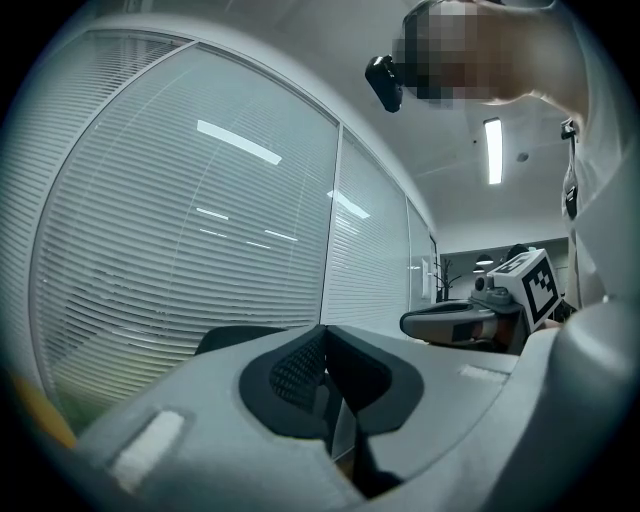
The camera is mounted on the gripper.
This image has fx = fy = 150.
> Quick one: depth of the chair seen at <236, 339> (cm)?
About 32.2 centimetres from the camera.
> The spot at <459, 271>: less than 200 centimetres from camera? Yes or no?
No
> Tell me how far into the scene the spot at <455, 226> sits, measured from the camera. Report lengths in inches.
I'd say 97.8 inches.
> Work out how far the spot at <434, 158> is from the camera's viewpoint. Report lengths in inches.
The depth is 68.7 inches.
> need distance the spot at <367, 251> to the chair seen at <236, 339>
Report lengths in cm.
Approximately 76.5 centimetres.
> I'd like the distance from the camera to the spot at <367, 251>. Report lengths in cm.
The spot at <367, 251> sits about 86.6 centimetres away.
